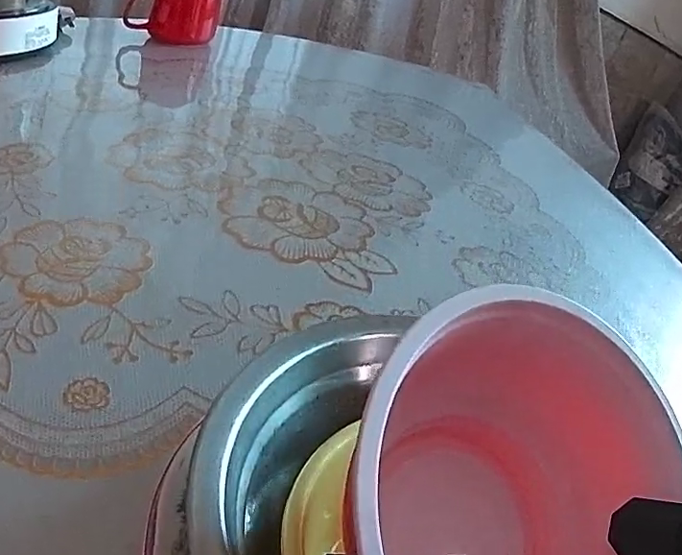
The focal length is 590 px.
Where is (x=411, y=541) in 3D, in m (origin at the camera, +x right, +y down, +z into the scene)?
(0.019, 0.072, 0.151)

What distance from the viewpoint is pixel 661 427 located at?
15.4cm

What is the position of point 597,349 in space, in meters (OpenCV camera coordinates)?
(0.074, 0.019, 0.159)

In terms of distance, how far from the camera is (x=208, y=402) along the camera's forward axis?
0.835 ft

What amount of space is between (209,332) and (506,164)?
47.9 centimetres

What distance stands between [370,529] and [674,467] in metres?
0.11

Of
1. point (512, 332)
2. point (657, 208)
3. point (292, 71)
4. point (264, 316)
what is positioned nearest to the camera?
point (512, 332)

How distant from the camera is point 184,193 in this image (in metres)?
0.40

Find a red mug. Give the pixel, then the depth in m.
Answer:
(179,7), 0.651 m

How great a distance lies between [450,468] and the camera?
0.17 metres

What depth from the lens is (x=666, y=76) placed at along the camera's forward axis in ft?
8.15

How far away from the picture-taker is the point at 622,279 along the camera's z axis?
1.697 ft

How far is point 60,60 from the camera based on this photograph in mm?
561

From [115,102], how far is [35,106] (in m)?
0.07

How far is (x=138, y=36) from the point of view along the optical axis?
26.95 inches

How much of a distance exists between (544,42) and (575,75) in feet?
0.62

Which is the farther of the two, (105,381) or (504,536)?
(105,381)

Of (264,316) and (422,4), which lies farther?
(422,4)
